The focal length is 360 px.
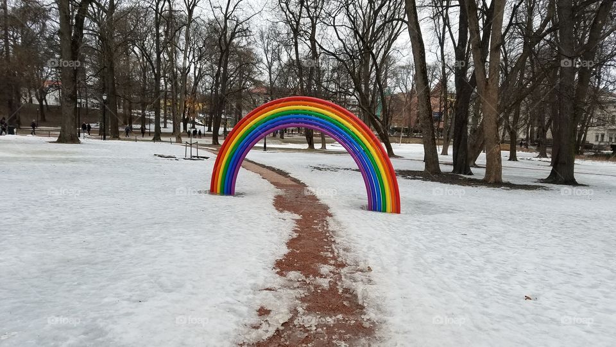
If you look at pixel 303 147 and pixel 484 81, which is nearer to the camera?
pixel 484 81

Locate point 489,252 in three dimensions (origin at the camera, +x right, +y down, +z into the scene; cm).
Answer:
(279, 121, 552)

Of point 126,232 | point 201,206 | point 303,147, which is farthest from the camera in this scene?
point 303,147

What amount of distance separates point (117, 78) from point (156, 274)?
45.9 meters

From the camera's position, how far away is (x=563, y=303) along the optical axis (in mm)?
3852

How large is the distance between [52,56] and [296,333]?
118ft

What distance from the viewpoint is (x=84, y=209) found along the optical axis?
6.65 meters

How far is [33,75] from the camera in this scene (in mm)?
37375

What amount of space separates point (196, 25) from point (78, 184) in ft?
116

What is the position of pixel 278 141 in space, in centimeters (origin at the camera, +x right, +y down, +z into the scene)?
(-386, -410, 4628)

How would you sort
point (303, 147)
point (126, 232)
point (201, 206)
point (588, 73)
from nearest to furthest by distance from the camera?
point (126, 232) → point (201, 206) → point (588, 73) → point (303, 147)

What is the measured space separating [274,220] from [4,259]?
3958 millimetres

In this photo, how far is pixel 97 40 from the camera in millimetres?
30562

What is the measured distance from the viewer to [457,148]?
55.4ft

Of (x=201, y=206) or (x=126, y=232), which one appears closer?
(x=126, y=232)

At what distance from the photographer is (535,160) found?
102ft

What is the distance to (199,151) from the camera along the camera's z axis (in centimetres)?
2320

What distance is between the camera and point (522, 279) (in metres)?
4.48

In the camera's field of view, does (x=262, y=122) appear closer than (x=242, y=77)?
Yes

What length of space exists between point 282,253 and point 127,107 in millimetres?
59305

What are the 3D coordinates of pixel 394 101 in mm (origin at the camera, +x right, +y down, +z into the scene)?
(16177, -13531, 67125)

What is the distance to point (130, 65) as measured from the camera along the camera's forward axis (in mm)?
45156

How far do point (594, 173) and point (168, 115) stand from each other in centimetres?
7576
